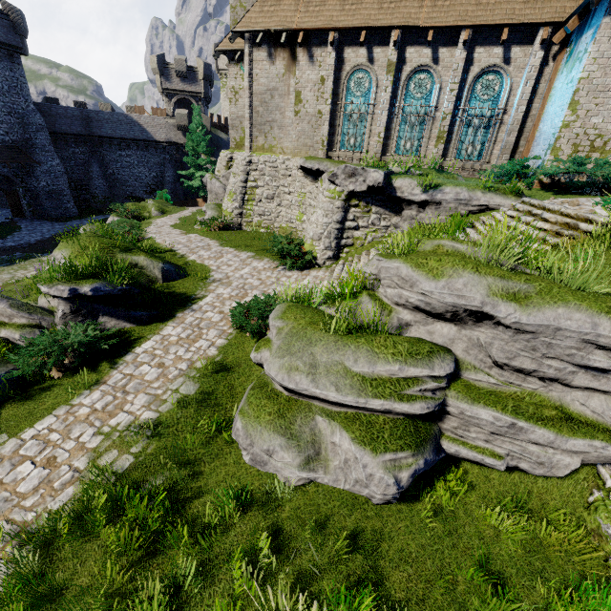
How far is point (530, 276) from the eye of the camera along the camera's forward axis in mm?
5184

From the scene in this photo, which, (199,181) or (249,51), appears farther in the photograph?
(199,181)

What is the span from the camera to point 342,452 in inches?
185

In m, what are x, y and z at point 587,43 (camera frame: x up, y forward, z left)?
(9.32, 10.86, -10.03)

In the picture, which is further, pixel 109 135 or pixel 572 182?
pixel 109 135

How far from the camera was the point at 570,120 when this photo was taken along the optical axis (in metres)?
11.5

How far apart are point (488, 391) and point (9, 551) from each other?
7.76 meters

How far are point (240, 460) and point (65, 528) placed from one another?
109 inches

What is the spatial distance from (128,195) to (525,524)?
46.5 metres

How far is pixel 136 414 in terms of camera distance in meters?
6.46

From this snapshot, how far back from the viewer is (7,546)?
4.28 m

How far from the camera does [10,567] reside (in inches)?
166

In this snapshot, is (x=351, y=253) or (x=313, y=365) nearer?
(x=313, y=365)

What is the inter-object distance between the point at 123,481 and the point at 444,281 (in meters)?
6.54

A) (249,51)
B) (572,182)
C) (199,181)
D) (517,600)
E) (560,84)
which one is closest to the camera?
(517,600)

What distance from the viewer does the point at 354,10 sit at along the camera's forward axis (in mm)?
14523

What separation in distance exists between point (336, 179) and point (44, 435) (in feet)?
40.0

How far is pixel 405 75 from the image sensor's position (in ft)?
48.6

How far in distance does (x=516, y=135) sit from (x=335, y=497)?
17.4m

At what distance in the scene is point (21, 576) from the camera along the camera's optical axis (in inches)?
152

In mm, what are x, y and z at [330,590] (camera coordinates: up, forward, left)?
(-4034, 4324, -358)

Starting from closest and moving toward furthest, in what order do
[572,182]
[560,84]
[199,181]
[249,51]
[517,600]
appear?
[517,600]
[572,182]
[560,84]
[249,51]
[199,181]

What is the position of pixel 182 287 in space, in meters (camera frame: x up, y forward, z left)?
(0.66, 11.36, 4.56)
